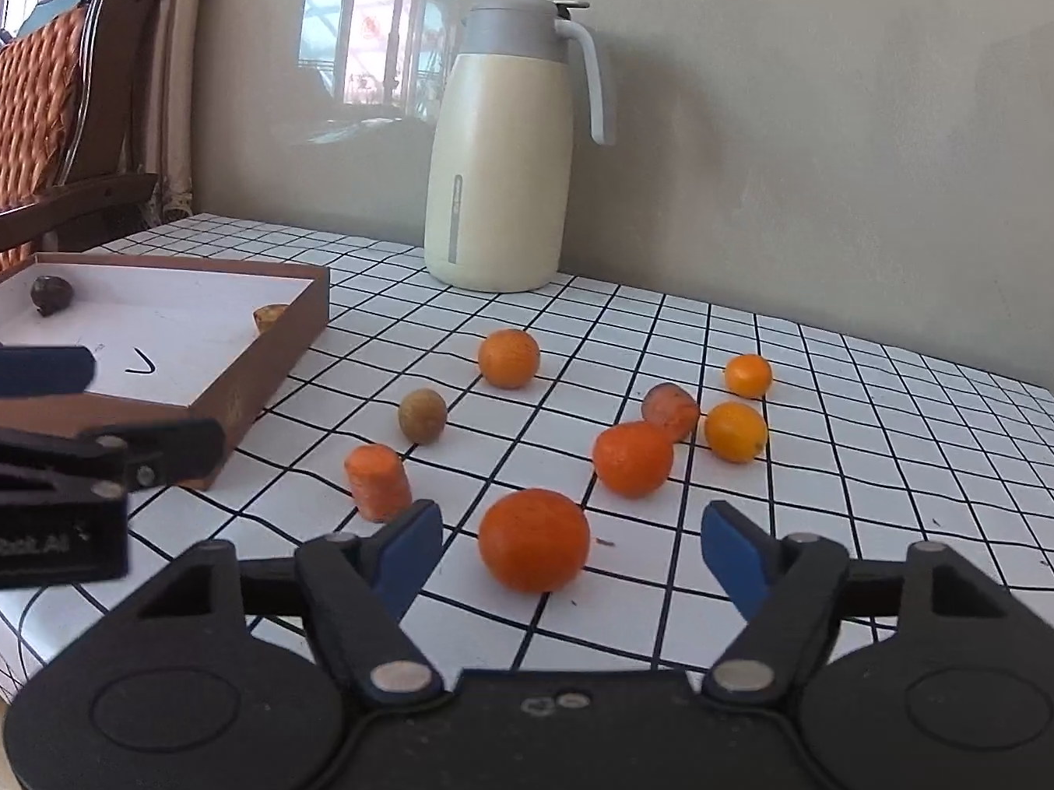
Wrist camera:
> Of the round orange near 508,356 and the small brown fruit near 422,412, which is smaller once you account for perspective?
The small brown fruit
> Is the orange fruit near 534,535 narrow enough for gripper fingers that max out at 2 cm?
No
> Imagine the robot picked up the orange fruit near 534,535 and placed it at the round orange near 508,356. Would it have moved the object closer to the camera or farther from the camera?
Farther
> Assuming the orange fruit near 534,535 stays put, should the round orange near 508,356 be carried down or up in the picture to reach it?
Down
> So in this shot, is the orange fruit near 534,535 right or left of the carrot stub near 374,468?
Right
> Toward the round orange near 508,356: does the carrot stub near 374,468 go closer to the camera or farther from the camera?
Farther
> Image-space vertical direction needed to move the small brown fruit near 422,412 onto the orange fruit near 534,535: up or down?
Down
